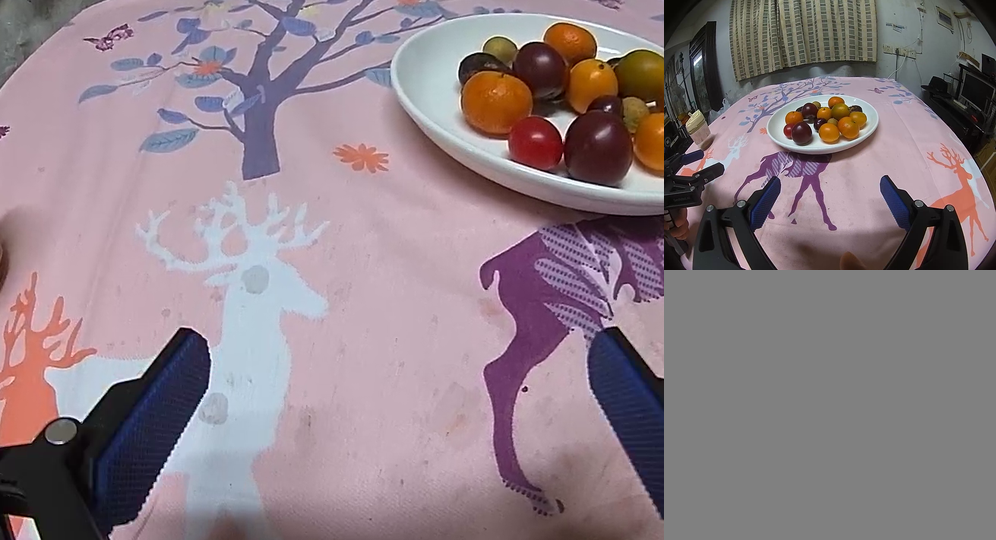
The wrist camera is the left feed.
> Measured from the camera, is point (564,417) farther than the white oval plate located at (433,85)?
Nope.
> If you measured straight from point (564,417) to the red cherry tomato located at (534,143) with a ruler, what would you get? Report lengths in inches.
Roughly 5.6 in.
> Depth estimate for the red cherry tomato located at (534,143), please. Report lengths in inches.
Roughly 8.7 in.
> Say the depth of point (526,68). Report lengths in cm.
Roughly 25.9 cm.
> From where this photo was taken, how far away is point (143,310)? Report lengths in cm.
Roughly 21.2 cm.
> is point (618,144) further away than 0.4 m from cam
Nope.
